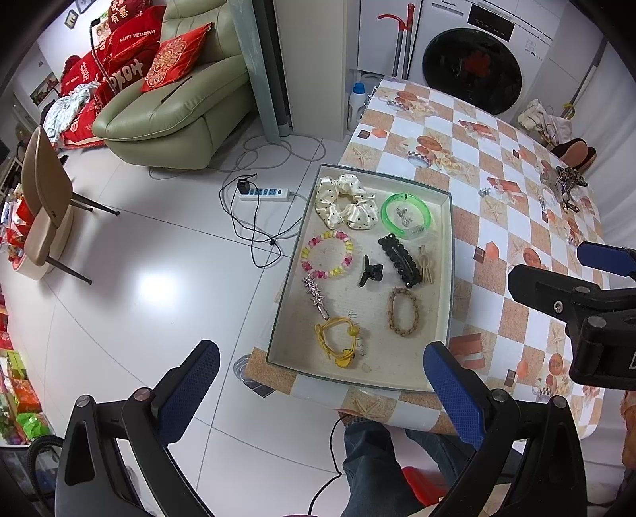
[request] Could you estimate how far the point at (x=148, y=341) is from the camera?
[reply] 0.850 metres
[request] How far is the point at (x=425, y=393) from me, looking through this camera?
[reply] 0.247 metres
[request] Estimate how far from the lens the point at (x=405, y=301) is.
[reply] 0.311 metres
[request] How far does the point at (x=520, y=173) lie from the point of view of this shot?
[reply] 0.391 metres
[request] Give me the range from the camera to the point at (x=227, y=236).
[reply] 0.988 metres
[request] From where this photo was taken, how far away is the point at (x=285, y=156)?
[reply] 1.119 metres
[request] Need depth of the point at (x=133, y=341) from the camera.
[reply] 0.848 metres
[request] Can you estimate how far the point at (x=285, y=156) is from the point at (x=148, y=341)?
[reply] 1.086 metres
